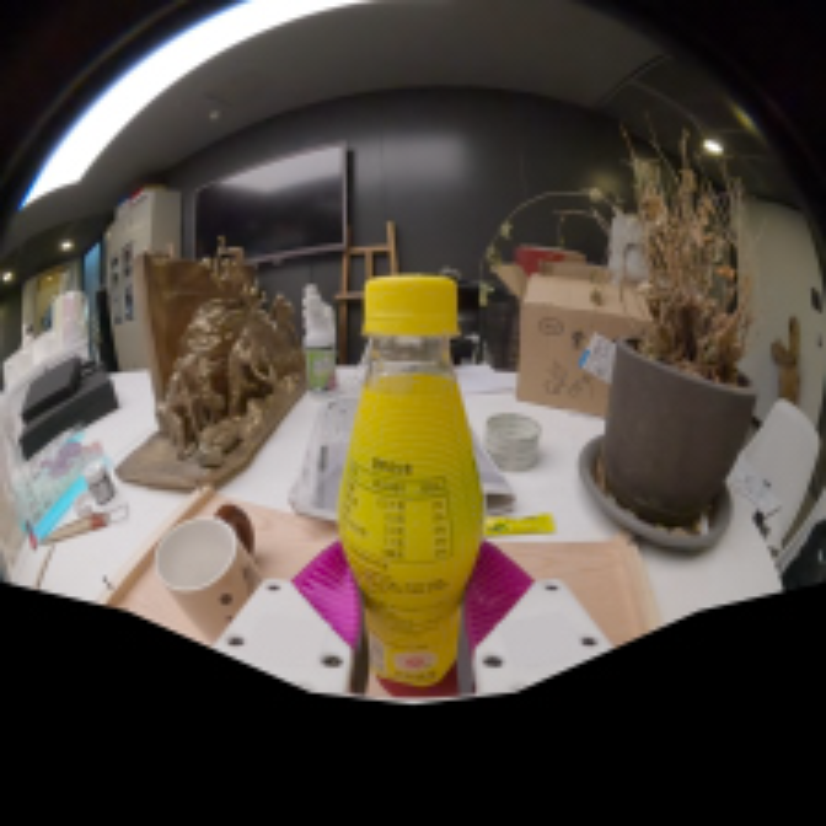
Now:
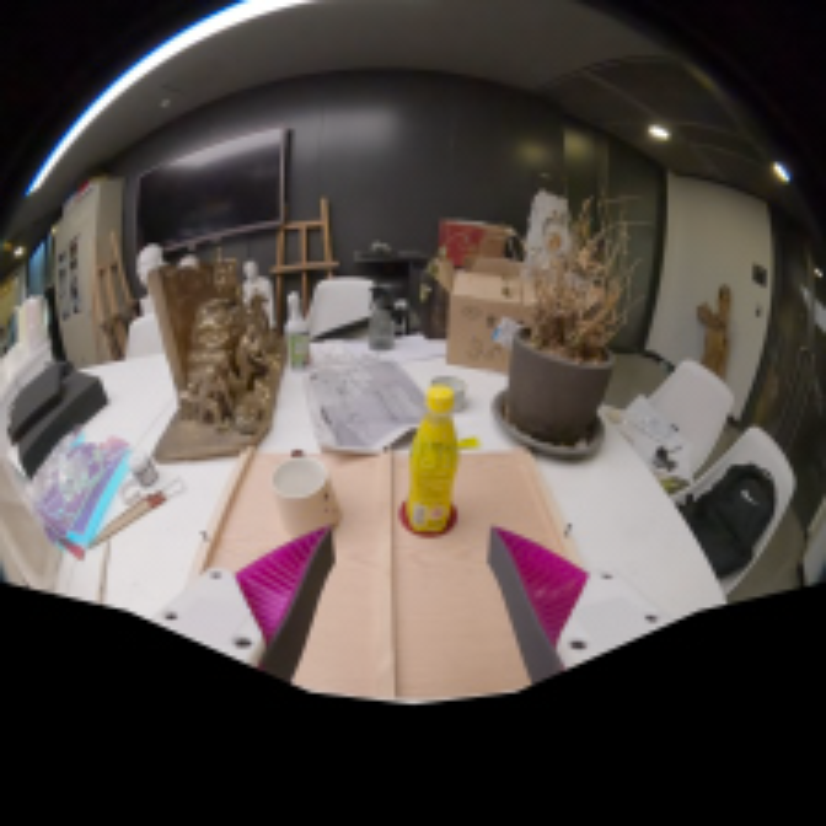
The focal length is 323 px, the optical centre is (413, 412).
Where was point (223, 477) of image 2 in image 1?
[161, 517]
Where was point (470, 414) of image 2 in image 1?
[544, 475]
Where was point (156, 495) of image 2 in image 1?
[99, 517]
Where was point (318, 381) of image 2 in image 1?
[334, 411]
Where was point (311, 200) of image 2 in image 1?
[377, 225]
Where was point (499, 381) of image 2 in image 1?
[589, 426]
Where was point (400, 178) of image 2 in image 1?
[470, 203]
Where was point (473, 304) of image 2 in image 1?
[553, 314]
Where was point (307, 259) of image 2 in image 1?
hidden
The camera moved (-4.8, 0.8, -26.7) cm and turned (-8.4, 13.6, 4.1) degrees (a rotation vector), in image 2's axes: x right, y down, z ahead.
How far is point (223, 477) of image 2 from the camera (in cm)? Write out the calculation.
Match in image 1: (161, 517)
Lens distortion: too large to triangulate
Depth by eye ~ 53.3 cm
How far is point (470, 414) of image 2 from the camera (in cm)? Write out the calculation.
Match in image 1: (544, 475)
Lens distortion: too large to triangulate
Depth by eye ~ 74.7 cm
